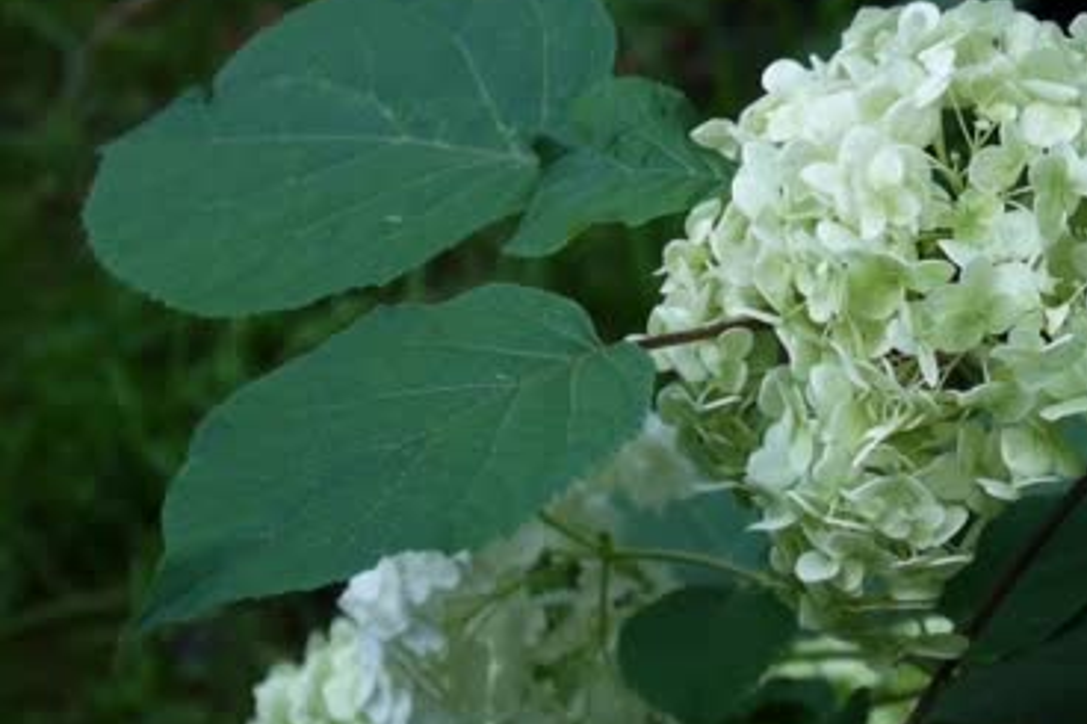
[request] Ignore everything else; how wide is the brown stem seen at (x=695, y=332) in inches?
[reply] 0.1
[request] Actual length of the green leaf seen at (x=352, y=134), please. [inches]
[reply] 5.1
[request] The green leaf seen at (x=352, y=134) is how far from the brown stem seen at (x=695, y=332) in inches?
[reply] 4.7
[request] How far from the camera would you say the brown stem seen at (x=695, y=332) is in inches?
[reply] 28.0
